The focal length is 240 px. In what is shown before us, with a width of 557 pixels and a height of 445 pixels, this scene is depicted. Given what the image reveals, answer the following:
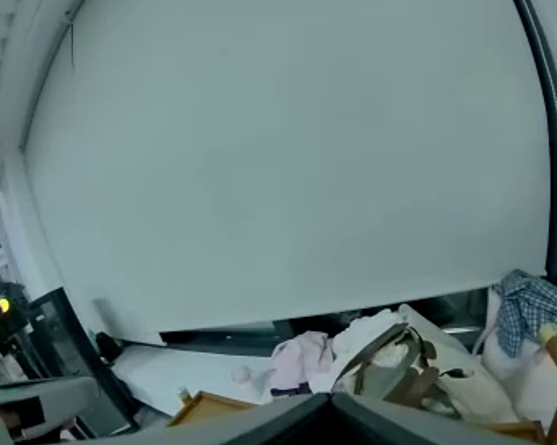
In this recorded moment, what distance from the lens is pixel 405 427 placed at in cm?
5.4

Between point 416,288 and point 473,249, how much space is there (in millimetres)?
189

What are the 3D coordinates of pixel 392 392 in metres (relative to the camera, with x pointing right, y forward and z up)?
(0.232, 0.398, -0.360)

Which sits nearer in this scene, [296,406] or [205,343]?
[296,406]

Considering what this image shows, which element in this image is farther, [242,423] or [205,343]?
[205,343]

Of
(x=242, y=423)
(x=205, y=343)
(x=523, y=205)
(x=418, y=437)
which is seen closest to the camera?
(x=418, y=437)

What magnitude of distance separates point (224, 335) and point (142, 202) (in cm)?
76.0

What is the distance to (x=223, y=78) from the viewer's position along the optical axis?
2.213ft

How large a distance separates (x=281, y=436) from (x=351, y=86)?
64.1 cm

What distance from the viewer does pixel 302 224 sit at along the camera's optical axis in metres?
0.67

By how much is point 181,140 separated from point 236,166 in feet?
0.71

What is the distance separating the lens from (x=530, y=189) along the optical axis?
405 mm

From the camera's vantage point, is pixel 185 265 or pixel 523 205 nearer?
pixel 523 205

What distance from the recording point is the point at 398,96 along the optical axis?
502 mm

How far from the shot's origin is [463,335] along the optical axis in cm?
58.4

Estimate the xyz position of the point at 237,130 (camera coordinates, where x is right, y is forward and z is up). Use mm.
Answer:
(-114, 687, 251)

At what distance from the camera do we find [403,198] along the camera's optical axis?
54.9 centimetres

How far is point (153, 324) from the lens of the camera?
111.4 cm

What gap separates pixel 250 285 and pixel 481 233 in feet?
2.31

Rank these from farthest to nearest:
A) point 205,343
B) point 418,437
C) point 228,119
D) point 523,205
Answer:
1. point 205,343
2. point 228,119
3. point 523,205
4. point 418,437

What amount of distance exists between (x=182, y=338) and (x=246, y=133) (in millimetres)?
1190

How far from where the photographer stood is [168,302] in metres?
1.01

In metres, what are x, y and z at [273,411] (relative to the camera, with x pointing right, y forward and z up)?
(-0.005, 0.079, -0.073)
